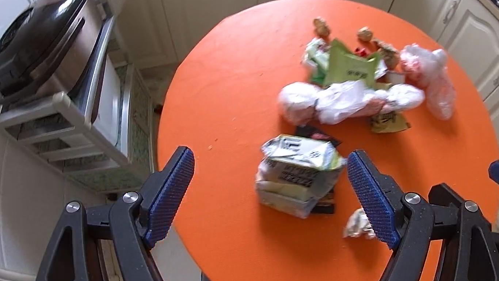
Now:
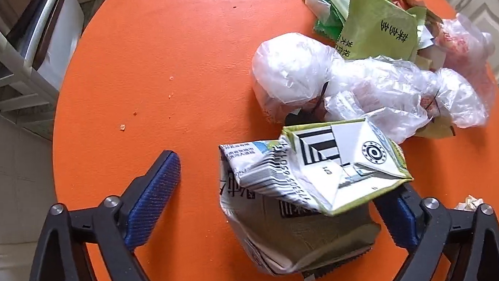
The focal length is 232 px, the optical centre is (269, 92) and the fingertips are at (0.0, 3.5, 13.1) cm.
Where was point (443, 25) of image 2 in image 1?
[400, 55]
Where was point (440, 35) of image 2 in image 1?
[399, 63]
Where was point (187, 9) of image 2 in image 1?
[231, 79]
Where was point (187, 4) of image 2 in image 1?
[230, 76]
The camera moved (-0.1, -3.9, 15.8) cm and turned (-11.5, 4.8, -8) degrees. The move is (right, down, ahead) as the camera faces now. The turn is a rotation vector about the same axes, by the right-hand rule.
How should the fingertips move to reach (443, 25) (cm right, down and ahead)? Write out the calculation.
Same point in image 1: (400, 55)
Lens distortion: too large to triangulate
Depth ≈ 20.4 cm
Right of the camera ≈ 20.2 cm
Down from the camera ≈ -7.8 cm
Offset = (right, down, depth) − fingertips = (20.2, -7.8, 20.4) − (0.0, 3.5, 13.1) = (20.2, -11.3, 7.3) cm
If I closed now, would that point be between the fingertips? no
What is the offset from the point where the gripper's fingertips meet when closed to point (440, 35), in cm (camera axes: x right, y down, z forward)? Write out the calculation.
Same point in image 1: (399, 63)
Lens distortion: too large to triangulate
Depth ≈ 20.0 cm
Right of the camera ≈ 19.1 cm
Down from the camera ≈ -6.3 cm
Offset = (right, down, depth) − fingertips = (19.1, -6.3, 20.0) − (0.0, 3.5, 13.1) = (19.1, -9.8, 6.9) cm
If I closed now, would that point be between the fingertips? no
